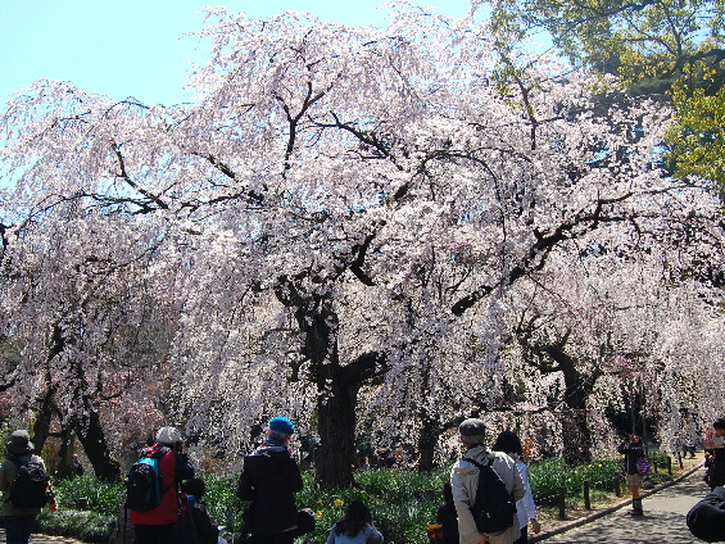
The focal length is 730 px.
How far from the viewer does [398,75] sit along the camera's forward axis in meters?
9.50

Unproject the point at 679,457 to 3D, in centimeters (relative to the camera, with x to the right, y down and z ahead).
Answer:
(991, 580, 2291)

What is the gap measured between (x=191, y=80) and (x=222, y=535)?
6365 millimetres

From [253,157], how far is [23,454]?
16.0 feet

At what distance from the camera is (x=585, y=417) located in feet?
61.8

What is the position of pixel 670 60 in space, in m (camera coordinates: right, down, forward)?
(6.74, -4.62, 16.03)

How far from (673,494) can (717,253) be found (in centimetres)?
635

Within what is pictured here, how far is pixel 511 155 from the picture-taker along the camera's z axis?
8887 millimetres

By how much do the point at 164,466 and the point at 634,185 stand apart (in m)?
7.64

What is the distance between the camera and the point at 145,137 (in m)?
9.85

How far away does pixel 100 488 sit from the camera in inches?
492

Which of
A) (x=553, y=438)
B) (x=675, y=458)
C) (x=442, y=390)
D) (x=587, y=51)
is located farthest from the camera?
(x=675, y=458)

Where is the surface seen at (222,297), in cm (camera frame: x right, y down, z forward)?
(-161, 29, 835)

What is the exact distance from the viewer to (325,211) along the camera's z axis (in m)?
8.70

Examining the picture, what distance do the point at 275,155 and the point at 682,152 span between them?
6.91m

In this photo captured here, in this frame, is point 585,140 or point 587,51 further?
point 587,51

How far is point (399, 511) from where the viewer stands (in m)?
9.22

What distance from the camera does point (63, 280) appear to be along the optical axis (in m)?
9.55

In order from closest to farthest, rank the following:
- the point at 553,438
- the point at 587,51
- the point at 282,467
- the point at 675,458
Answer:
the point at 282,467
the point at 587,51
the point at 553,438
the point at 675,458

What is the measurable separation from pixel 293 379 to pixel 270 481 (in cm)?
539

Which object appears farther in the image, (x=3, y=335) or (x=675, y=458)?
(x=675, y=458)

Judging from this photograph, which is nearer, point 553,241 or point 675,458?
point 553,241

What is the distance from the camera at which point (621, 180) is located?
417 inches
